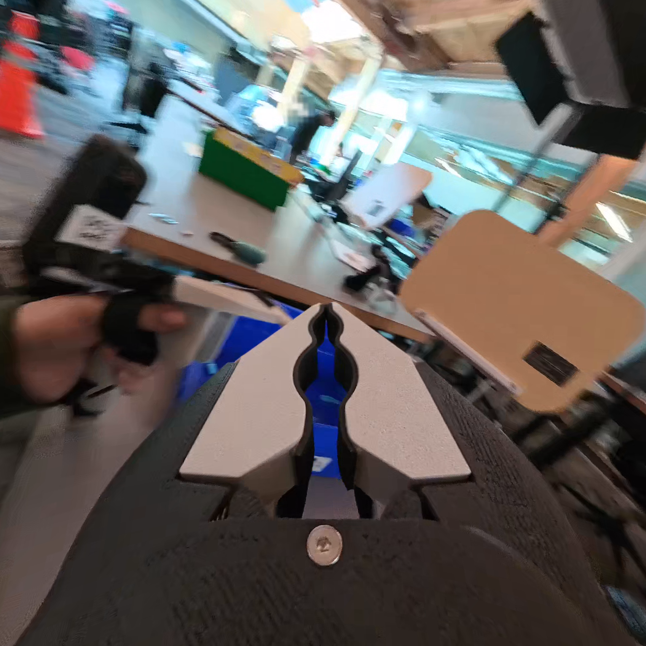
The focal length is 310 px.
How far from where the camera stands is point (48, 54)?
11.794 feet

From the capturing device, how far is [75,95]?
3.803 meters

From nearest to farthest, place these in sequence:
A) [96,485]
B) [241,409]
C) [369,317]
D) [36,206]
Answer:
[241,409] → [96,485] → [369,317] → [36,206]

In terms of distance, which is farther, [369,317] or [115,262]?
[369,317]

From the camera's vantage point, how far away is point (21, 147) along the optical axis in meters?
2.141

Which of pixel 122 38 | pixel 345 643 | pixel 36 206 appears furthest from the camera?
pixel 122 38

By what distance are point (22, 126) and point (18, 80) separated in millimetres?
279

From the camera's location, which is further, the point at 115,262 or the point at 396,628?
the point at 115,262

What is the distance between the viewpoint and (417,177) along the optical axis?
87.2 cm

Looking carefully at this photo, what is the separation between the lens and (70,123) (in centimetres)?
303.3

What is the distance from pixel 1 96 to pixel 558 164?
5627 mm

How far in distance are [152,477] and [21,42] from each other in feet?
10.676

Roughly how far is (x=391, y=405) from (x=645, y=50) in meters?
0.741

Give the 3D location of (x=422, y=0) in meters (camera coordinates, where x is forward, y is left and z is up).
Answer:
(4.704, -1.486, 4.781)

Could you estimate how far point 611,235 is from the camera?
3468mm

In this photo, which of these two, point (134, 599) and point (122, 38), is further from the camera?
point (122, 38)

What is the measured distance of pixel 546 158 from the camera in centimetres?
419.7

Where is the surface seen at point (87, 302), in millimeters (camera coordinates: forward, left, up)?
(187, 141, 12)

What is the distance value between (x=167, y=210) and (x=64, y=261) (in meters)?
0.435

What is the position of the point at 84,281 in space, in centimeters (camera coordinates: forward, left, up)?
(19.7, 15.1, 2.6)

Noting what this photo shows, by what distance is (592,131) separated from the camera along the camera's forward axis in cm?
62.1

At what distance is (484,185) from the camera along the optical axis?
4799mm

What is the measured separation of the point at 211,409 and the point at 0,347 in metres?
0.186
